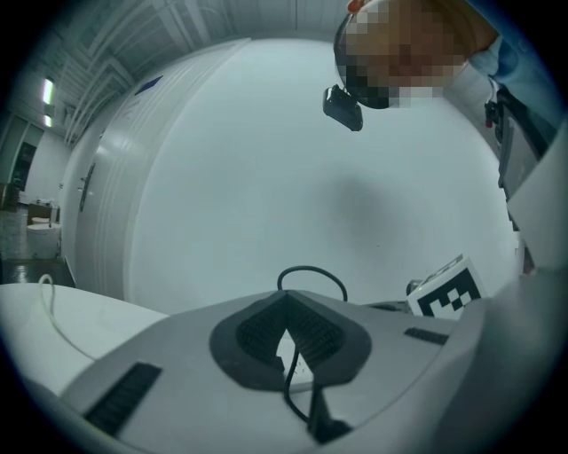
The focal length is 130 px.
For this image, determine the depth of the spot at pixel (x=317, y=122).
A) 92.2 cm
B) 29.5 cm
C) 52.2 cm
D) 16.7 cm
B)

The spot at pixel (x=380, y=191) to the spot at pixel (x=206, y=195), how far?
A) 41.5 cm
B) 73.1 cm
A)

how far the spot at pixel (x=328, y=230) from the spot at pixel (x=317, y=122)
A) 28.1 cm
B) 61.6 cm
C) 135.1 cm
A)

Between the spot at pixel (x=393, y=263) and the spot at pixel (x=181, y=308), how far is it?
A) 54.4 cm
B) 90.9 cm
A)

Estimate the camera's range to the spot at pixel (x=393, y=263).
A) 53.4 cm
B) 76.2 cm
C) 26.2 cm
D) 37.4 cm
C)

